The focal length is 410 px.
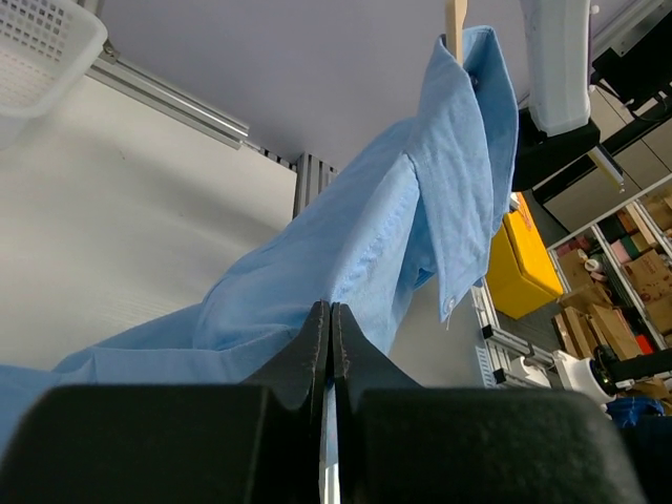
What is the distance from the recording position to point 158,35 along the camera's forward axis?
693 mm

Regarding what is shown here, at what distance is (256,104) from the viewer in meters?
0.808

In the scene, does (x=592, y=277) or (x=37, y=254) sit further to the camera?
(x=592, y=277)

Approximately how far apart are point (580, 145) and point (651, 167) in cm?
390.6

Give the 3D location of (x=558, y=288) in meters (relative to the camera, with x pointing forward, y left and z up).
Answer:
(2.425, -1.315, -0.193)

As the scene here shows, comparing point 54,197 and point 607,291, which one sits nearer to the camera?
point 54,197

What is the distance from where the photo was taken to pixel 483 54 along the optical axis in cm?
27.8

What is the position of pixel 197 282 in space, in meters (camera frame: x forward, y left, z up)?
(0.572, 0.195, -0.038)

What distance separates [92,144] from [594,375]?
1.154 meters

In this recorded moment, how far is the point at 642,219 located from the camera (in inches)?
134.03

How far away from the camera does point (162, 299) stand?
52.6 cm

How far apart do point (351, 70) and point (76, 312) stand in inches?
24.02

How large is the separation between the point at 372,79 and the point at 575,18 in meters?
0.441

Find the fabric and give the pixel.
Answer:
[420, 210]

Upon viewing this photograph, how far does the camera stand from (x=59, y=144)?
55.9cm

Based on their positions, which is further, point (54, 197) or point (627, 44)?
point (627, 44)

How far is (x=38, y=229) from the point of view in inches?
18.94

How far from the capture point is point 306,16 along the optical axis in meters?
0.691
